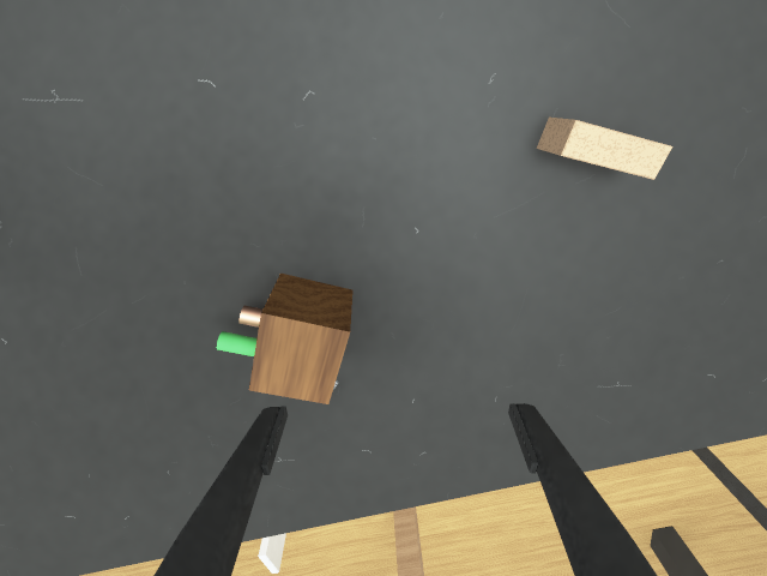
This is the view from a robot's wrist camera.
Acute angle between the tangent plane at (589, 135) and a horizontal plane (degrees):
0
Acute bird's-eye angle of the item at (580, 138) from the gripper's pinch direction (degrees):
15
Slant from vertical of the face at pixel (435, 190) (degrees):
90
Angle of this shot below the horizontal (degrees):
62
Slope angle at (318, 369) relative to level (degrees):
0
